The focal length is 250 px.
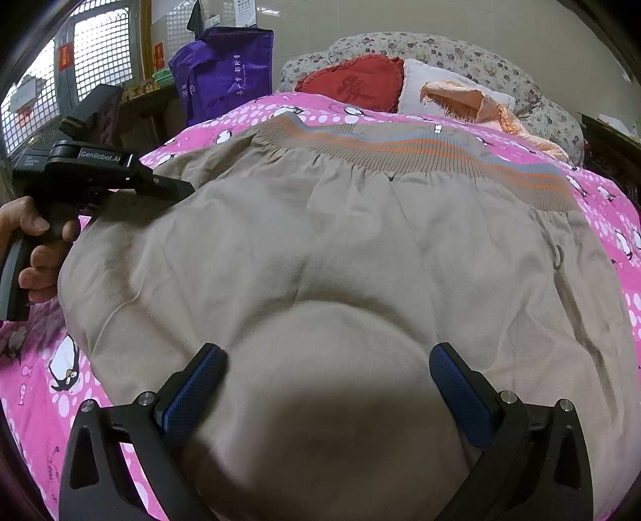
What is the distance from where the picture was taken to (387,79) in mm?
620

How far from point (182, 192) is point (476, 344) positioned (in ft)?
0.770

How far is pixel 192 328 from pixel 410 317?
4.13 inches

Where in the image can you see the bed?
[613, 208]

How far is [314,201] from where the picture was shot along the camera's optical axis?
15.2 centimetres

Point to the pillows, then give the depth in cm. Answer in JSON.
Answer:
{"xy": [418, 84], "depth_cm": 55.9}

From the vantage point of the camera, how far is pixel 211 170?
19.4 centimetres

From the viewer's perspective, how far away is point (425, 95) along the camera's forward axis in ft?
1.796

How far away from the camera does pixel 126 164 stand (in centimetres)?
11.4

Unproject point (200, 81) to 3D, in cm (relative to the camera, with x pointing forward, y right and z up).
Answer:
(45.9, -34.4, 53.2)

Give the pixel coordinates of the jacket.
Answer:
[321, 240]

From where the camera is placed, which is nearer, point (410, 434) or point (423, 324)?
point (410, 434)

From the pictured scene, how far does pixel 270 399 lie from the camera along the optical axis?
0.276 feet

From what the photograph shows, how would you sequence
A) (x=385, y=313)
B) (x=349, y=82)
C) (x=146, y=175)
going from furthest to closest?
1. (x=349, y=82)
2. (x=146, y=175)
3. (x=385, y=313)

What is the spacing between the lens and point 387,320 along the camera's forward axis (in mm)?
104

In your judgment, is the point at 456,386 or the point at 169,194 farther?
the point at 169,194

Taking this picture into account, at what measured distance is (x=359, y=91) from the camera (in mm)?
650

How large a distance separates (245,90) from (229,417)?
0.767 metres

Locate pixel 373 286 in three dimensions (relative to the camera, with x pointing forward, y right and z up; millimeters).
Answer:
(111, 22, -5)
